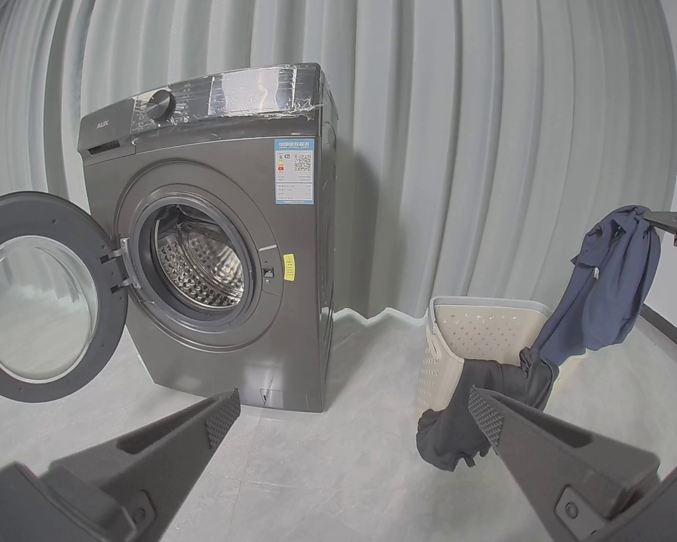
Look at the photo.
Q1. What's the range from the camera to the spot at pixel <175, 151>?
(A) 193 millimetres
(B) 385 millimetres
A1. B

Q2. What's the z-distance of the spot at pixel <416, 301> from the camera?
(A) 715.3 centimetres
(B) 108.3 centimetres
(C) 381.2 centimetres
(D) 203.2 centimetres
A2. B

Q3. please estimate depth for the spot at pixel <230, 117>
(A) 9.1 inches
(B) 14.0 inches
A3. B

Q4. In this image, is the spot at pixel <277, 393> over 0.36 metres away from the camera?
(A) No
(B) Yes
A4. B

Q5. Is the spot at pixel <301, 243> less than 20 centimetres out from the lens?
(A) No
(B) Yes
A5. A

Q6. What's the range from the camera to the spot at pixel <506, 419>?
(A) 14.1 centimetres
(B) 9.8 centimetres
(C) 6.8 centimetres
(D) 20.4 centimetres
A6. C

